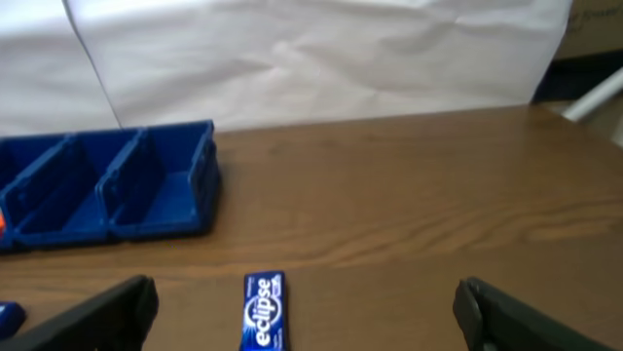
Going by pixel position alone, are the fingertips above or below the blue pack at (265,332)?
above

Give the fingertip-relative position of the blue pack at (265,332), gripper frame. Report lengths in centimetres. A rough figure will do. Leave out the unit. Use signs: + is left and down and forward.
[+4, +16, +9]

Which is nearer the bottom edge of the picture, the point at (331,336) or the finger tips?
the point at (331,336)

